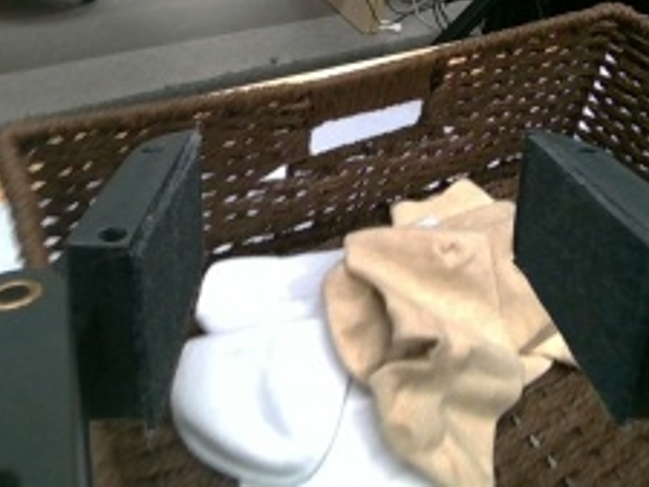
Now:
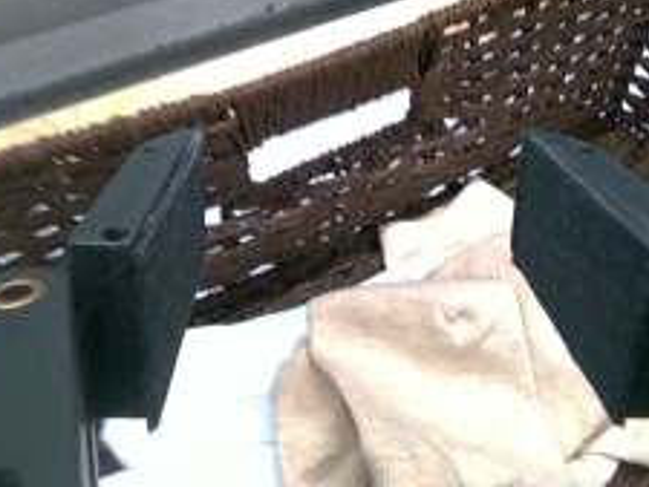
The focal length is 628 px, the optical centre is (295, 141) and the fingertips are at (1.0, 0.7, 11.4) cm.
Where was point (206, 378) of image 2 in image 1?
[266, 286]
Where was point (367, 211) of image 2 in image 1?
[383, 191]
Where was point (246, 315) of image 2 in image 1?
[292, 254]
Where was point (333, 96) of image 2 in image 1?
[372, 97]
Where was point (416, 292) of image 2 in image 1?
[421, 231]
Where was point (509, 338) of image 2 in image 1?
[482, 268]
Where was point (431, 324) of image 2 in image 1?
[430, 252]
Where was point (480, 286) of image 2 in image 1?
[465, 232]
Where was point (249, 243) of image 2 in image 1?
[302, 197]
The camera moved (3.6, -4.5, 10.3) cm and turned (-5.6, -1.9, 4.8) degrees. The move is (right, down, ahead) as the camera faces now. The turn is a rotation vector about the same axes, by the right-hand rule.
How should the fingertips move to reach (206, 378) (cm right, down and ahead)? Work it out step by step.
Same point in image 1: (266, 286)
Lens distortion: small
With the camera's turn undone = (266, 286) rotated by (5.6, 1.9, -4.8) degrees = (297, 224)
Parallax in y = 224 - 378 = -154 px
Pixels from centre = 224 - 141 = 83 px
Depth = (focal length * move down - pixels from centre * move ahead) / parallax = (628 * (-4.5) - 83 * 10.3) / (-154) = (-2826 - 854.9) / (-154) = -3680.9 / (-154) = 23.9 cm
Right of the camera = (x - centre x) * depth / focal length = (206 - 295) * 23.9 / 628 = -3.4 cm
Down from the camera = (y - centre y) * depth / focal length = (378 - 141) * 23.9 / 628 = 9.0 cm
Offset = (right, down, depth) - fingertips = (-3.4, 9.0, 23.9) - (1.0, 0.7, 11.4) = (-4.4, 8.3, 12.5) cm
Between the fingers? no
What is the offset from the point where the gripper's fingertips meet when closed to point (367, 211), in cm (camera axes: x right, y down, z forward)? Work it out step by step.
Same point in image 1: (383, 191)
Lens distortion: small
With the camera's turn undone = (383, 191) rotated by (5.6, 1.9, -4.8) degrees = (405, 121)
Parallax in y = 121 - 211 = -90 px
Pixels from centre = 121 - 141 = -20 px
Depth = (focal length * move down - pixels from centre * move ahead) / parallax = (628 * (-4.5) - (-20) * 10.3) / (-90) = (-2826 - (-206)) / (-90) = -2620 / (-90) = 29.1 cm
Right of the camera = (x - centre x) * depth / focal length = (367 - 295) * 29.1 / 628 = 3.3 cm
Down from the camera = (y - centre y) * depth / focal length = (211 - 141) * 29.1 / 628 = 3.2 cm
Offset = (right, down, depth) - fingertips = (3.3, 3.2, 29.1) - (1.0, 0.7, 11.4) = (2.3, 2.5, 17.7) cm
Between the fingers? no
